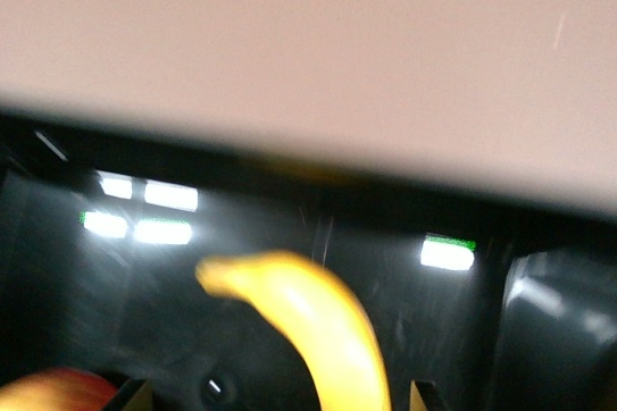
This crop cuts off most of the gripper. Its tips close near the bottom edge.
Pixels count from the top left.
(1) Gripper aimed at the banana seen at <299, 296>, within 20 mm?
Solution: nope
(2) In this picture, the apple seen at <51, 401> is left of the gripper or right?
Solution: left
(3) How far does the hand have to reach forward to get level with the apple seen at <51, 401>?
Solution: about 2.7 cm
